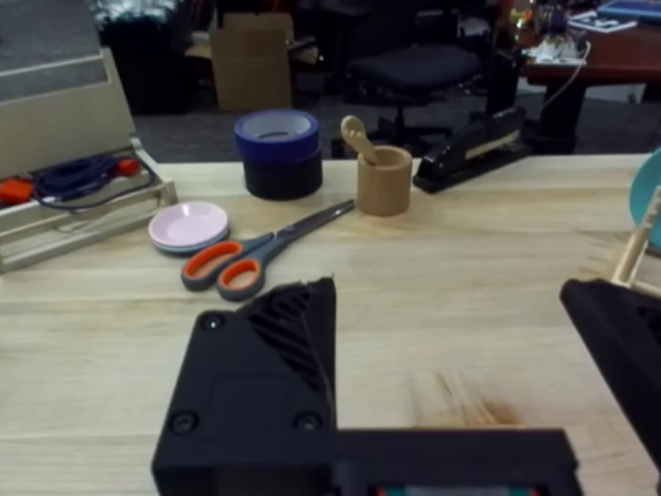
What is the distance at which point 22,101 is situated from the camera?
54.3 centimetres

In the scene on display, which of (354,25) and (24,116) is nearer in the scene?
(24,116)

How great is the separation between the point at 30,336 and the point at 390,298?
0.300m

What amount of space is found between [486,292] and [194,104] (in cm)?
313.6

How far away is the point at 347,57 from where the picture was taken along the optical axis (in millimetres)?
2247

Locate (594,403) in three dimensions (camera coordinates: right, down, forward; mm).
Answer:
(184, 108, 346)

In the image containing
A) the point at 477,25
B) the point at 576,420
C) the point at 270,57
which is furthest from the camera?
the point at 270,57

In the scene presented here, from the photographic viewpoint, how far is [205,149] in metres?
2.727

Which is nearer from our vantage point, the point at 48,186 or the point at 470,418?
the point at 470,418

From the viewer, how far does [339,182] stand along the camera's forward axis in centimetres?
61.4

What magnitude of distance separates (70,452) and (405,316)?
26.2cm

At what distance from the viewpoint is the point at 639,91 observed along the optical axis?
295.2 cm

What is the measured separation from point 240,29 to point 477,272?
274.9 cm

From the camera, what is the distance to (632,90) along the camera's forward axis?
2.961 metres

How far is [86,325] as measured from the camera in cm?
42.1

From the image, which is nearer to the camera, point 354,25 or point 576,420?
point 576,420

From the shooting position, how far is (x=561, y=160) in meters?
0.651

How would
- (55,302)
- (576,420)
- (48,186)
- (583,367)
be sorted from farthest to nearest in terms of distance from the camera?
(48,186) → (55,302) → (583,367) → (576,420)

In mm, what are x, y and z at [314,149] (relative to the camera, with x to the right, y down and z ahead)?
(-18, -111, 568)

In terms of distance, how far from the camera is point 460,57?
2.179 meters

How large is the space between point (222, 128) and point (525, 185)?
8.449 ft

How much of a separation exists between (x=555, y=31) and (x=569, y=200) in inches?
41.64

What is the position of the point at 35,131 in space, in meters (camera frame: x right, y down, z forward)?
(-0.327, -0.129, 0.560)
